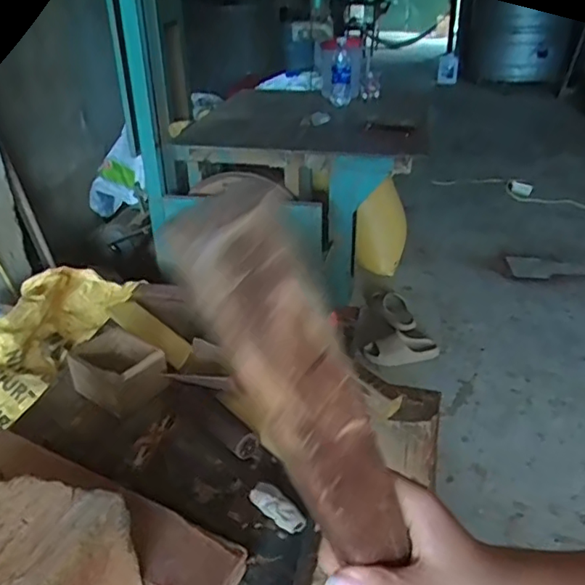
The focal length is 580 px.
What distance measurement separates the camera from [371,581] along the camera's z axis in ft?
0.953

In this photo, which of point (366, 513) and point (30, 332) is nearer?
point (366, 513)

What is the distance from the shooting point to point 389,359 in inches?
77.98

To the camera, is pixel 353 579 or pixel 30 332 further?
pixel 30 332

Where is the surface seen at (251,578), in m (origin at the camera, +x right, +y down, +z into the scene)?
(-0.039, 0.271, 0.550)

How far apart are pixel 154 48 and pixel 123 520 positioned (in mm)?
1543

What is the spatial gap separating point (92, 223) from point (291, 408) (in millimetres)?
2282

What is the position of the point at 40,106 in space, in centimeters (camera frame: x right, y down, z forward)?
(-88.6, -65.4, 203.4)

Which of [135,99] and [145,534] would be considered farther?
[135,99]

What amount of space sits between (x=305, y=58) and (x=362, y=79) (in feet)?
1.697

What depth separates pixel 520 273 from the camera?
2.553 metres

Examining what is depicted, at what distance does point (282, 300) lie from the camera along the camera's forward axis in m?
0.222

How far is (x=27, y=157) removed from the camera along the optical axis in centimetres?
209.9

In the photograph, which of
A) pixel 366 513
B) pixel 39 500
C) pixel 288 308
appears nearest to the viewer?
pixel 288 308

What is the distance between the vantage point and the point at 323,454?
0.837 ft

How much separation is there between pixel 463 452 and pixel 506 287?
1.030 m

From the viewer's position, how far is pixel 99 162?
230.5cm

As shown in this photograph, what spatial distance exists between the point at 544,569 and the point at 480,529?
47.72 inches

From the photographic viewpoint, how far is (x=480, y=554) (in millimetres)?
327

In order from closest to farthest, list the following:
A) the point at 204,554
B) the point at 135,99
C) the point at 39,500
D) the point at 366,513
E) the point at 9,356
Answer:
1. the point at 366,513
2. the point at 39,500
3. the point at 204,554
4. the point at 9,356
5. the point at 135,99

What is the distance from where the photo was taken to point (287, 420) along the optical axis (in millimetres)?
243

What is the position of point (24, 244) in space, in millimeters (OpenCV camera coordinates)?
(-801, -144, 1730)

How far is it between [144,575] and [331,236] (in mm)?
1541
